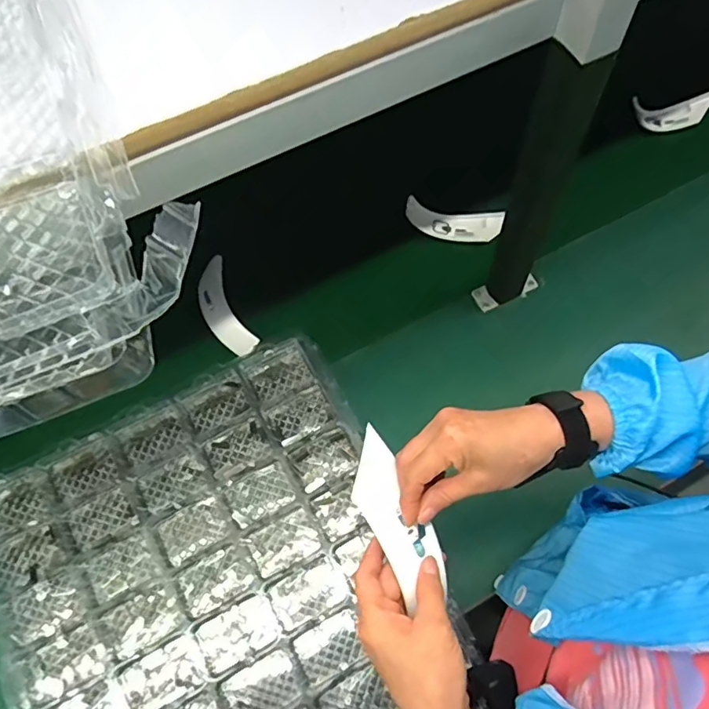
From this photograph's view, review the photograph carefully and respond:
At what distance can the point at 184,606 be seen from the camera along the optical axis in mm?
650

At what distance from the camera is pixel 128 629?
0.65 m

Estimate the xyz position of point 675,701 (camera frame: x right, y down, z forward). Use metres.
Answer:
(0.151, 0.164, 0.212)

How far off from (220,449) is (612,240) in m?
0.68

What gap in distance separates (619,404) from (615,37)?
301 mm

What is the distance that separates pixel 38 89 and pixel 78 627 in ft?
1.93

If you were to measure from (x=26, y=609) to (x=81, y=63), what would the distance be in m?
0.62

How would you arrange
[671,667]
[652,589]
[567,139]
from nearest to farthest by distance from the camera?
[671,667]
[652,589]
[567,139]

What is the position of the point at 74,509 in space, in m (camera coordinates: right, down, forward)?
(-0.363, 0.207, 0.710)

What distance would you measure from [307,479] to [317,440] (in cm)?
5.5

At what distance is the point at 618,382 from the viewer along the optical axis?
387 mm

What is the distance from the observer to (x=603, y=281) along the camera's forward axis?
31.57 inches

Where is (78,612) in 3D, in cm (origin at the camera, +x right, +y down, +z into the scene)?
(-33.7, 32.0, 65.5)

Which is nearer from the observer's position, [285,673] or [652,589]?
[652,589]

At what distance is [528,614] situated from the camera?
0.43m

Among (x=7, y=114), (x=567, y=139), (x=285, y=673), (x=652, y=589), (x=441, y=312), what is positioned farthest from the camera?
(x=441, y=312)

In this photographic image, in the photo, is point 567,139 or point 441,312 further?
point 441,312

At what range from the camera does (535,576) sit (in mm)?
458

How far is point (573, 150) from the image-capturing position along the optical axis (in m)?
0.55

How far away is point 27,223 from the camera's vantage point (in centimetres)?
31.7

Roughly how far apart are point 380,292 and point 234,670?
569 mm

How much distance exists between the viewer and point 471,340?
831mm

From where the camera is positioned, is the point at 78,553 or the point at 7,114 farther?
the point at 78,553
